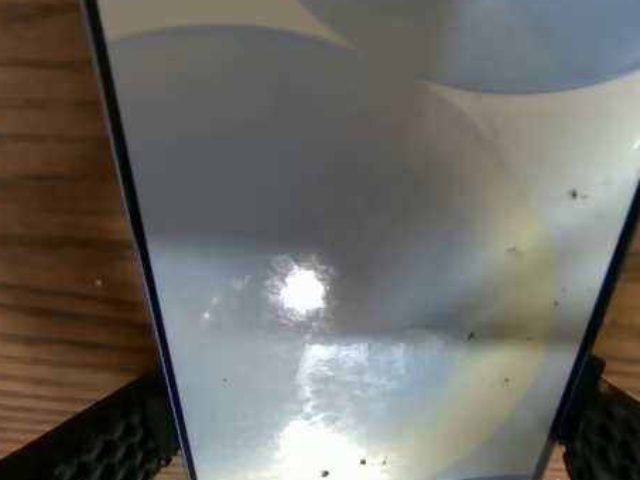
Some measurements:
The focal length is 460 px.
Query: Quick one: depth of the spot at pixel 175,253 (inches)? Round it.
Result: The camera is 3 in from the spot at pixel 175,253.
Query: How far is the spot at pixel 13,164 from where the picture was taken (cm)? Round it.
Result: It's roughly 7 cm from the lens.
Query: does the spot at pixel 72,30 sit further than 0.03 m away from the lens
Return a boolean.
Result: True
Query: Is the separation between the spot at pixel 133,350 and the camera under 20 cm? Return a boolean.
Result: True
